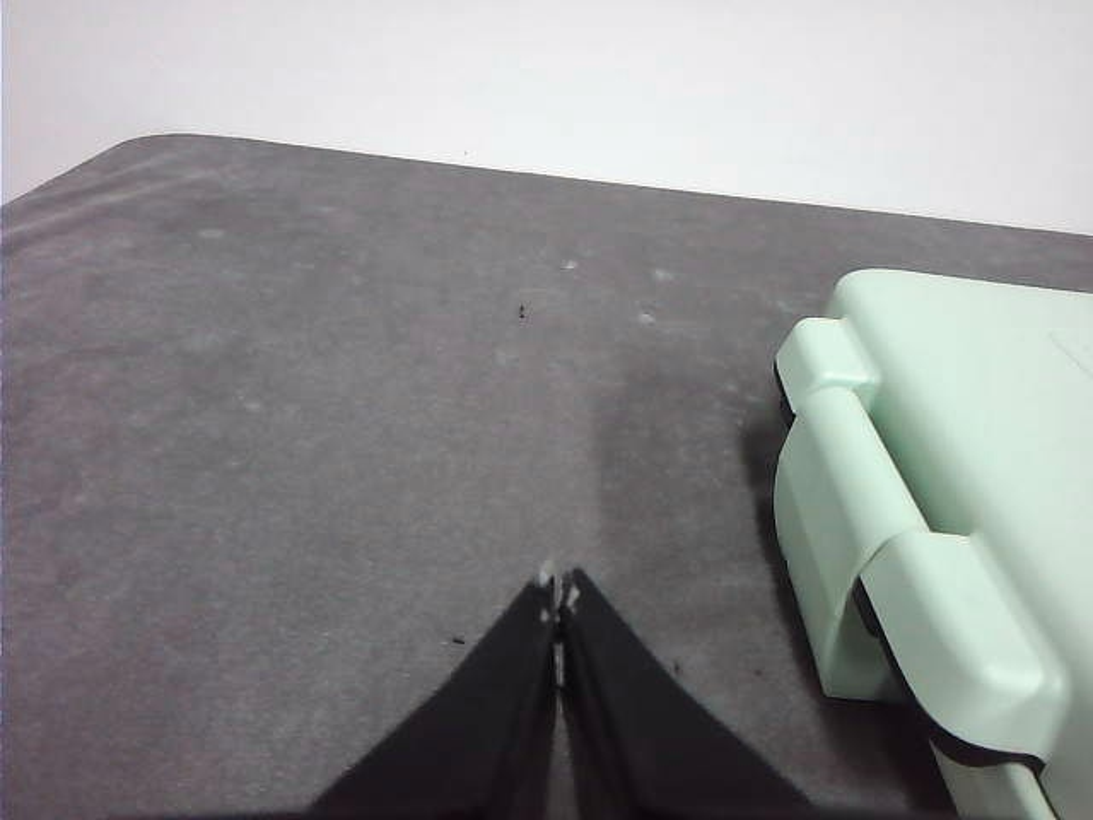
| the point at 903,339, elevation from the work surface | 3.4 inches |
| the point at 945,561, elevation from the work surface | 3.1 inches |
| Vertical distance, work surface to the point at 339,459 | 0.0 inches |
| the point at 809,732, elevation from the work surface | 0.0 inches |
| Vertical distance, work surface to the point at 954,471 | 3.3 inches |
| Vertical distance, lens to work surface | 8.1 inches |
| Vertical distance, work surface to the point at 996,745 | 2.5 inches |
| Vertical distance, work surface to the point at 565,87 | 2.9 inches |
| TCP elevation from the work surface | 4.5 inches |
